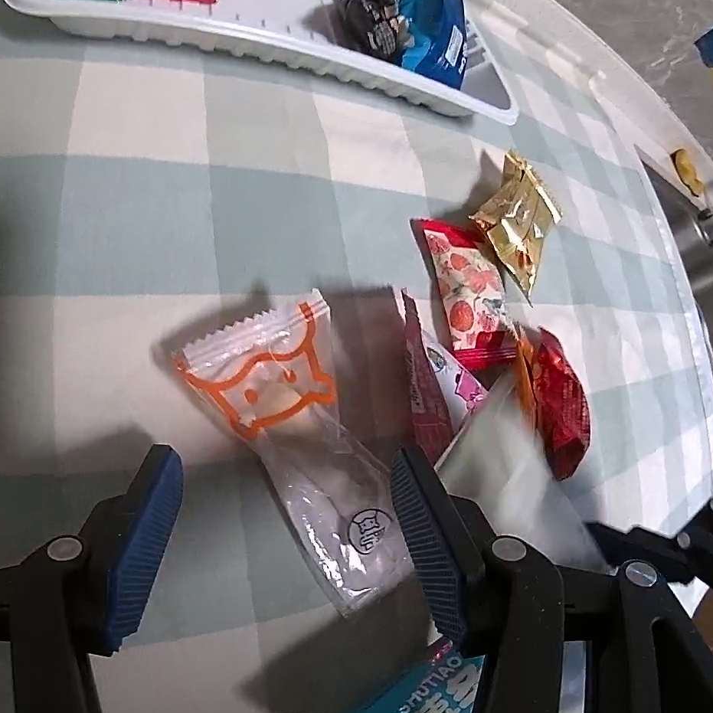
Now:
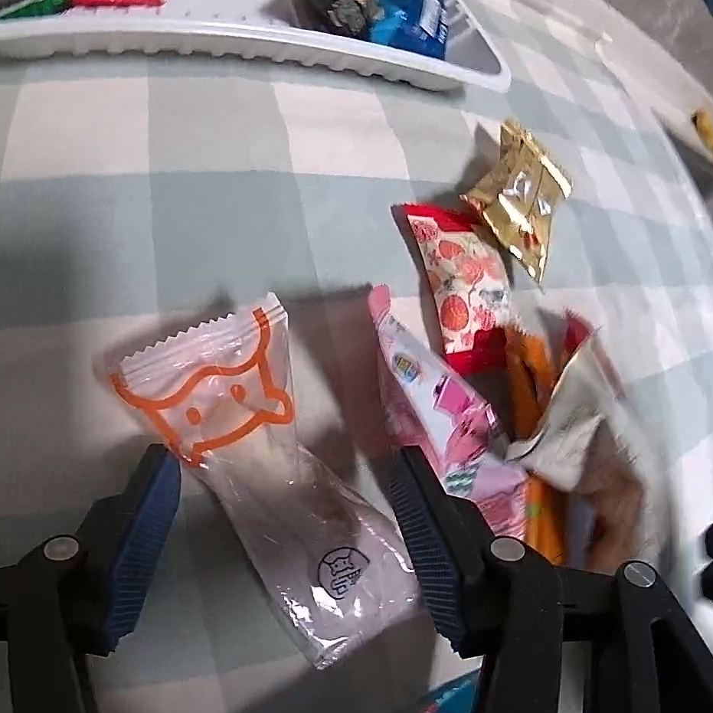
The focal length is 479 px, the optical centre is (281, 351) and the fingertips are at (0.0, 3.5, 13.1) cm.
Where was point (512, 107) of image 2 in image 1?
[514, 138]
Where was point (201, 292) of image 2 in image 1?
[247, 278]
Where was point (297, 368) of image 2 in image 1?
[336, 355]
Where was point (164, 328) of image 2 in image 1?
[222, 313]
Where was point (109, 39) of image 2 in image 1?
[173, 32]
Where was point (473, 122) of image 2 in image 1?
[479, 149]
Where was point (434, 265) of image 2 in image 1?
[445, 274]
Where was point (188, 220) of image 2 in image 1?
[242, 213]
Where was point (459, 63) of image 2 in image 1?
[474, 95]
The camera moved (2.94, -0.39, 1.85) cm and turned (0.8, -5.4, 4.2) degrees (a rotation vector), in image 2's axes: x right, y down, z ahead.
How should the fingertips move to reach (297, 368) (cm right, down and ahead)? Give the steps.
In image 1: (336, 355)
Lens distortion: small
Without the rotation = (336, 355) rotated by (-0.8, 5.4, -4.2) degrees = (383, 356)
Parallax in x = 383 - 297 = 86 px
Pixels from centre = 383 - 281 = 102 px
Depth = (focal length * move right - pixels from centre * move ahead) / parallax = (479 * 2.94 - 102 * 1.85) / 86 = (1408.26 - 188.7) / 86 = 1219.56 / 86 = 14.2 cm
Right of the camera = (x - centre x) * depth / focal length = (297 - 281) * 14.2 / 479 = 0.5 cm
Down from the camera = (y - centre y) * depth / focal length = (368 - 351) * 14.2 / 479 = 0.5 cm
From the fingertips = (right, down, depth) - fingertips = (0.5, 0.5, 14.2) - (0.0, 3.5, 13.1) = (0.5, -3.0, 1.1) cm
Would closing now pinch that exact spot? no
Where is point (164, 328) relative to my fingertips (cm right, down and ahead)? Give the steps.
In image 1: (222, 313)
Lens distortion: small
Without the rotation = (222, 313) rotated by (-0.8, 5.4, -4.2) degrees = (265, 323)
Parallax in x = 265 - 164 = 101 px
Pixels from centre = 265 - 281 = -16 px
Depth = (focal length * move right - pixels from centre * move ahead) / parallax = (479 * 2.94 - (-16) * 1.85) / 101 = (1408.26 - (-29.6)) / 101 = 1437.86 / 101 = 14.2 cm
Right of the camera = (x - centre x) * depth / focal length = (164 - 281) * 14.2 / 479 = -3.5 cm
Down from the camera = (y - centre y) * depth / focal length = (328 - 351) * 14.2 / 479 = -0.7 cm
From the fingertips = (right, down, depth) - fingertips = (-3.5, -0.7, 14.2) - (0.0, 3.5, 13.1) = (-3.5, -4.2, 1.1) cm
Would closing now pinch that exact spot? no
